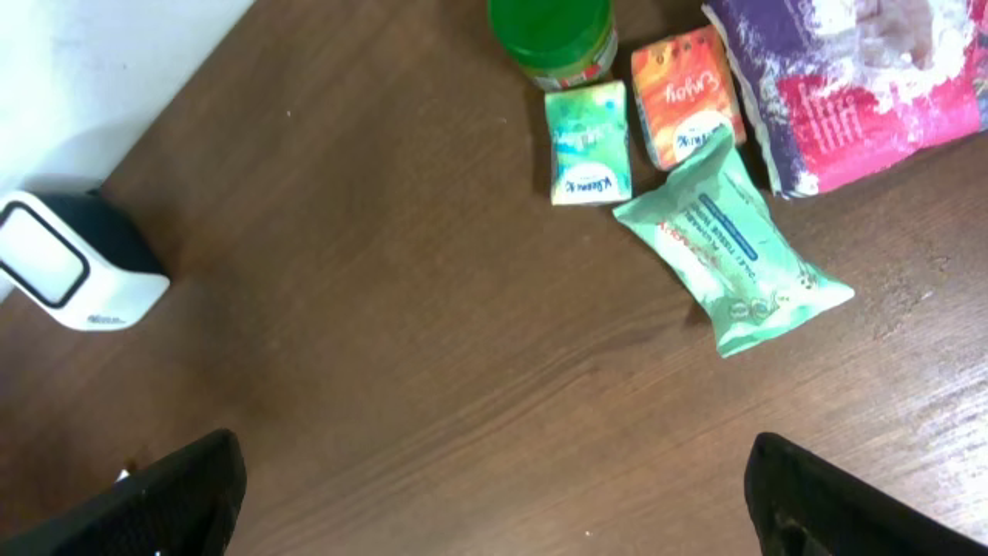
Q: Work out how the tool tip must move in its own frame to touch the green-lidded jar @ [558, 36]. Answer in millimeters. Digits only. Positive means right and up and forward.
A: 36, 77, 228
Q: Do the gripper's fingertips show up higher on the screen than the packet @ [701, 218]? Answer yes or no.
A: No.
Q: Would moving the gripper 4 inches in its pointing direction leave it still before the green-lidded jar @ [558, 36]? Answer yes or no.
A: Yes.
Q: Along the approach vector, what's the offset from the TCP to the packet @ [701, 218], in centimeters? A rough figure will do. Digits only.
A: 21
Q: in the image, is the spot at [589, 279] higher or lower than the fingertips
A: Higher.
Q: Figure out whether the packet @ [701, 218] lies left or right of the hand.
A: right
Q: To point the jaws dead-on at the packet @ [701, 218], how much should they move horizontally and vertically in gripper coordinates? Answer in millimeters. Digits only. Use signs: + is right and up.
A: 124, -20
